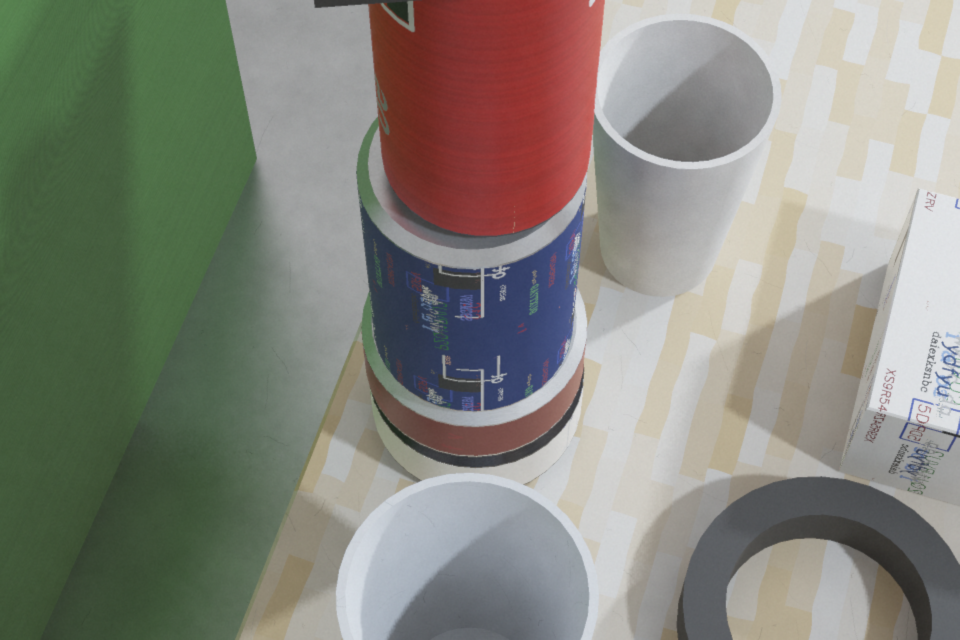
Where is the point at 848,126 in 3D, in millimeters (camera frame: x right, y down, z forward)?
(165, -87, 781)

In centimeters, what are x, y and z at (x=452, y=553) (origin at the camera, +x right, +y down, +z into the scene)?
(-1.0, 8.2, 61.3)

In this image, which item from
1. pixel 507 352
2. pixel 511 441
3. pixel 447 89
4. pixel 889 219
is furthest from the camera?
pixel 889 219

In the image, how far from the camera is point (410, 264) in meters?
0.549

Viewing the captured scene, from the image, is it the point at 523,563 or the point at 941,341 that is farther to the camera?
the point at 941,341

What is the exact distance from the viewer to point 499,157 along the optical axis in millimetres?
498

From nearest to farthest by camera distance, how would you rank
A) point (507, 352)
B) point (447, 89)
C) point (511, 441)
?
point (447, 89) < point (507, 352) < point (511, 441)

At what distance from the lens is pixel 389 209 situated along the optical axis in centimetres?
54.5

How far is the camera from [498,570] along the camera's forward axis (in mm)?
621

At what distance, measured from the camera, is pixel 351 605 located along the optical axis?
22.19 inches

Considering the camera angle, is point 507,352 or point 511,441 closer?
point 507,352

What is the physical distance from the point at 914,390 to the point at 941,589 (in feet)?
0.245

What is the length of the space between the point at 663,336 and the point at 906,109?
0.164 metres

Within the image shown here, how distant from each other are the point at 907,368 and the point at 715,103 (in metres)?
0.131

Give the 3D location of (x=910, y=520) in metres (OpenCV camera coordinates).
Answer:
(0.164, 0.076, 0.662)

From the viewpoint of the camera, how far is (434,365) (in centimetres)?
60.2

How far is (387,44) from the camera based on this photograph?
0.475 meters

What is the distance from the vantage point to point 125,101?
1.299 metres

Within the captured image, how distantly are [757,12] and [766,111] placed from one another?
0.547 ft

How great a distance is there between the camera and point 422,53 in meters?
0.464

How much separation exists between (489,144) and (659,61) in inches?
8.34

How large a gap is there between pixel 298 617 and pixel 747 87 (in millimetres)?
268
